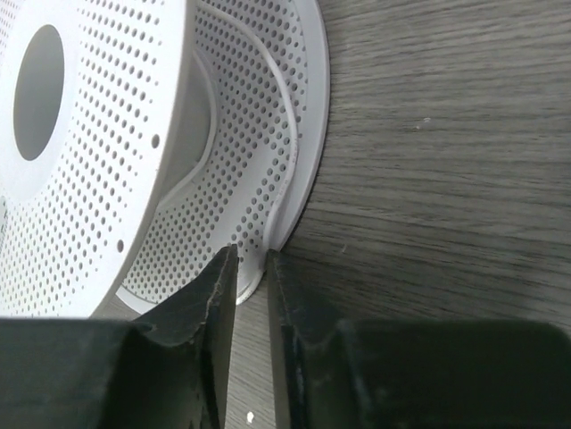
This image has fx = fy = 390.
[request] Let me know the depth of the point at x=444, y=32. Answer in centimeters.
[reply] 11.8 cm
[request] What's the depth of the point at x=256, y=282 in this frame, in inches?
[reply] 6.1 in
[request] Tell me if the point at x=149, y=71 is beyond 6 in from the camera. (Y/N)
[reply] N
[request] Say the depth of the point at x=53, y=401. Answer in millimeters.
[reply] 29 mm
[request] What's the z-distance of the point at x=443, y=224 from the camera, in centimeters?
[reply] 11.6 cm
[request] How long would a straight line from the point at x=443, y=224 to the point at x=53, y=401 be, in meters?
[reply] 0.109 m
